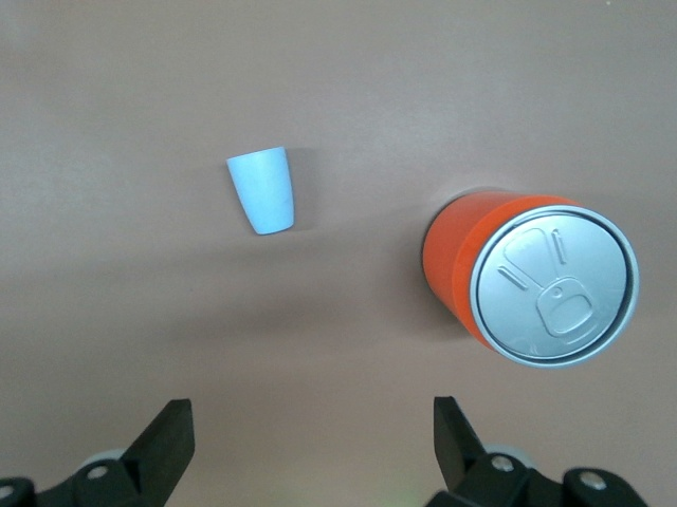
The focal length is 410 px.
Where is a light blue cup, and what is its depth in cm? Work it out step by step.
Location: (259, 173)
Edge pixels: (254, 152), (273, 232)
Apparent size = √((273 − 254)² + (232 − 152)²) = 82 px
Physical size ≈ 10.7 cm
Depth = focal length × physical size ÷ apparent size = 410 × 10.7 ÷ 82 = 53.5 cm
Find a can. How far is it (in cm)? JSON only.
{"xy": [534, 271], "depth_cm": 39.5}
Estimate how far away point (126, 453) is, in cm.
12.6
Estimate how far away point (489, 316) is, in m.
0.404
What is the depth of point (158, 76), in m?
0.566
